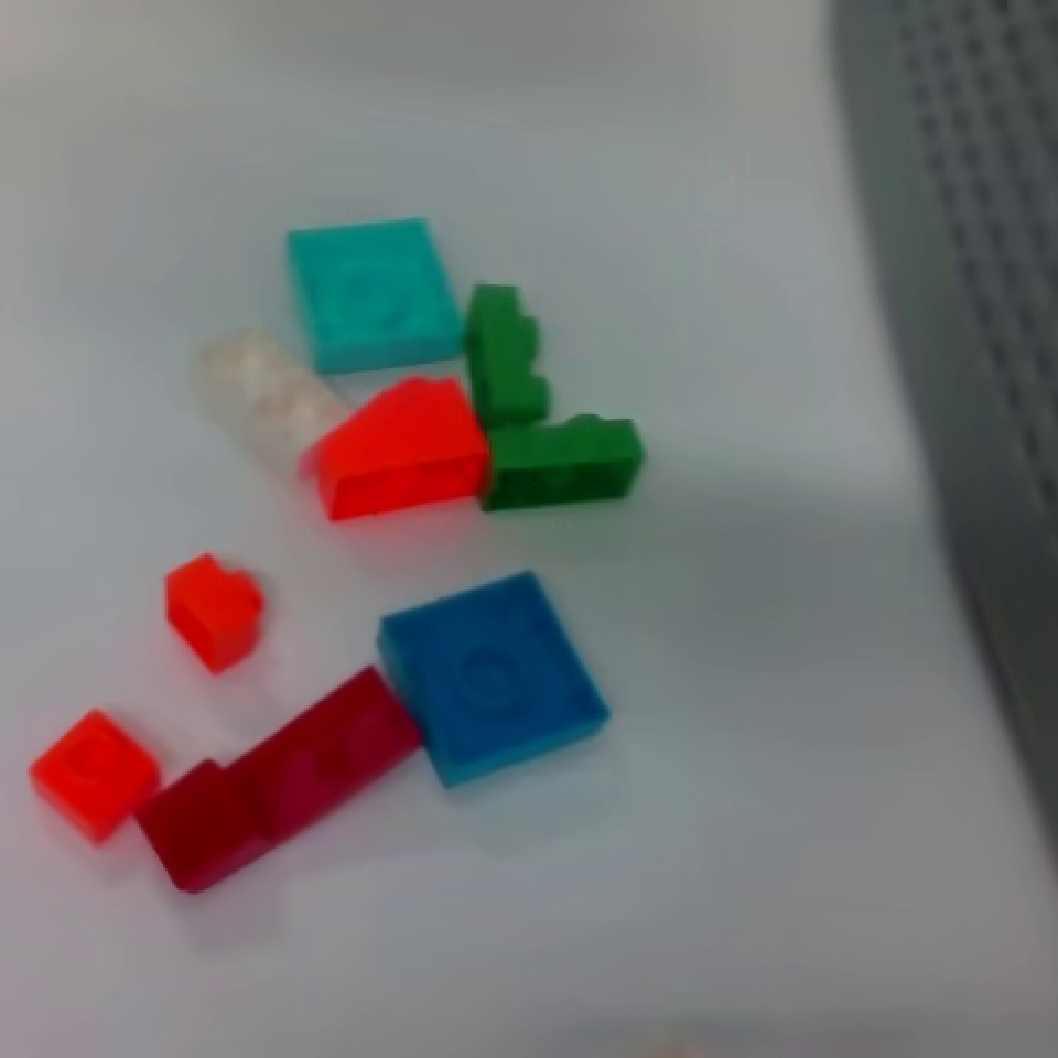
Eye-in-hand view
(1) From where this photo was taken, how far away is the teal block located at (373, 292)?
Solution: Roughly 281mm.
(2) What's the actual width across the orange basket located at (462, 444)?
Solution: I can't see the orange basket here.
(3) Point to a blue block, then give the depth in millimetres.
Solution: (492, 673), 239mm
